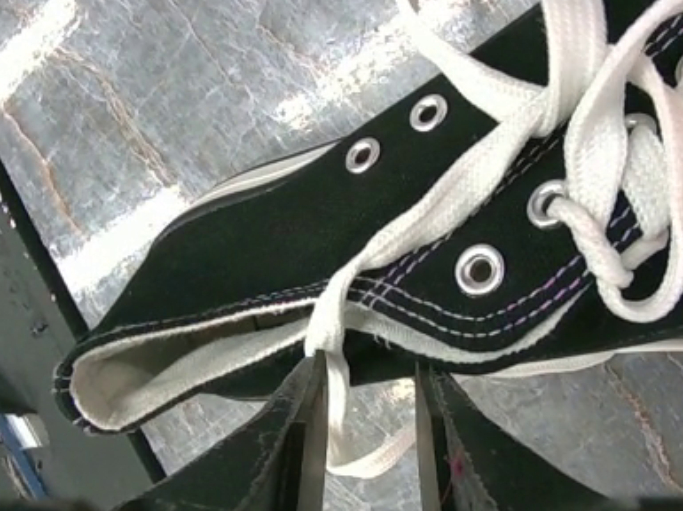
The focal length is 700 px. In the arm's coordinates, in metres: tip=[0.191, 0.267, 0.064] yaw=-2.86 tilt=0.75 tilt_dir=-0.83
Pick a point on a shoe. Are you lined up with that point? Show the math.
Shoe: at (508, 224)
Going straight down, the gripper lands at: (375, 371)
Offset right in the picture ≈ 0.030 m
Offset up in the picture ≈ 0.034 m
Picture right, in the arm's axes = (cos(yaw), sin(yaw)) = (cos(-2.86), sin(-2.86)) = (-0.961, -0.278)
Picture up, in the arm's axes = (-sin(yaw), cos(yaw)) = (0.278, -0.961)
Move = offset right × picture right + offset up × picture up = 0.030 × (-0.961, -0.278) + 0.034 × (0.278, -0.961) = (-0.019, -0.041) m
New position = tip + move = (0.191, 0.267) + (-0.019, -0.041) = (0.172, 0.226) m
Distance to move = √((-0.019)² + (-0.041)²) = 0.045 m
Lined up (within 0.02 m)? 0.045 ≥ 0.02, so no
